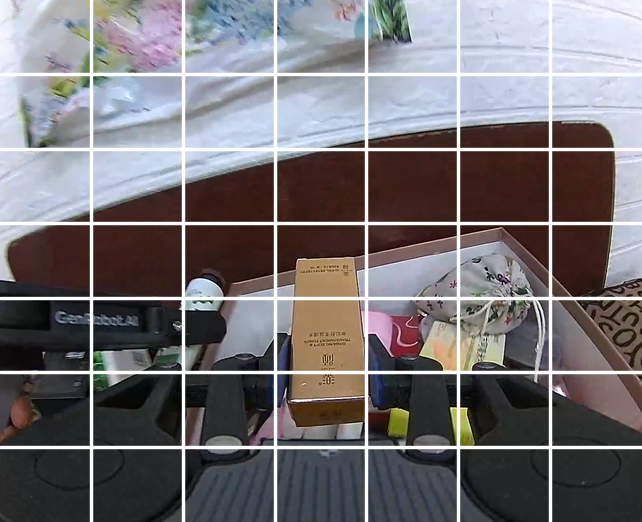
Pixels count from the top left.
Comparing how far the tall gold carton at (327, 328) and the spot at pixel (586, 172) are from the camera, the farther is the spot at pixel (586, 172).
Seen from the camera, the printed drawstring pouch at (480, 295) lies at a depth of 26 cm.
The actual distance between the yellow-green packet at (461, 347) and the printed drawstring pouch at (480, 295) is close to 4 cm.
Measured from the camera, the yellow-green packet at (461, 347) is 26 cm away.
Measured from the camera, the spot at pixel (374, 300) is 38 cm away.
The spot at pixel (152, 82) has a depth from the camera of 30 cm.
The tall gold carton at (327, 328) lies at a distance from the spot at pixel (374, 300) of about 25 cm.
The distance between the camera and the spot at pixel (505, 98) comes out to 34 cm.
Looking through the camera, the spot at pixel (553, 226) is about 35 cm away.
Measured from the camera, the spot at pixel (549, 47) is 31 cm away.
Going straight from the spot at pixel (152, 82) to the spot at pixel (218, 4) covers 10 cm.
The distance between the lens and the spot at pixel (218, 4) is 26 cm.
